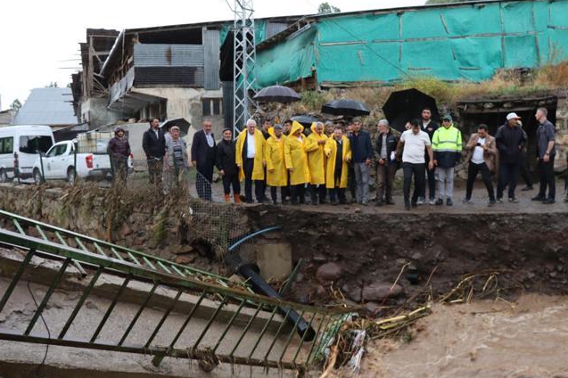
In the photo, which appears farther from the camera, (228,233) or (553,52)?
(553,52)

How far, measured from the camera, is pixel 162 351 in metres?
4.94

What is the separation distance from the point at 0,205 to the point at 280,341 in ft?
42.5

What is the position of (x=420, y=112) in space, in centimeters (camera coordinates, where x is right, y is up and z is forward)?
(327, 183, 1391)

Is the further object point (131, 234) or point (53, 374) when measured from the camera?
point (131, 234)

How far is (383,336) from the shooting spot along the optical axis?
832cm

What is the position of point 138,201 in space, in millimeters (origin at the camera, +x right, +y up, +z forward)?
(-2768, -229, 10980)

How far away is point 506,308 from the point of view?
28.8 feet

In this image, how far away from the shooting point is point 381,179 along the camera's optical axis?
35.3 feet

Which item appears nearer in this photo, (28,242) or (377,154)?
(28,242)

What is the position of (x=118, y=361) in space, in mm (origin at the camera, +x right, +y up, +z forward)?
(-1381, -1437, 4800)

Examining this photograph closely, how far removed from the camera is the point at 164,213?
1037cm

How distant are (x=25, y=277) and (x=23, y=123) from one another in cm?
4478

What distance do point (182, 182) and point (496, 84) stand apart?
33.2 ft

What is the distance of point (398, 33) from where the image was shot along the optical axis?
18327 mm

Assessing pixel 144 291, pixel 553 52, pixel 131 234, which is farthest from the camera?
pixel 553 52

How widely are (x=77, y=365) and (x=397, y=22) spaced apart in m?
16.2

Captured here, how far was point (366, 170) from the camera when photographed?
10.8 m

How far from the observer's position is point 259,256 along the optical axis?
9.70 meters

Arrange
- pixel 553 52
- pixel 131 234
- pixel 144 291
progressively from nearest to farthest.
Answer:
1. pixel 144 291
2. pixel 131 234
3. pixel 553 52

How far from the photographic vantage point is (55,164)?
16182mm

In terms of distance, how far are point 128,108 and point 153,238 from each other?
23018 millimetres

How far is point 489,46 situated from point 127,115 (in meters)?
22.8
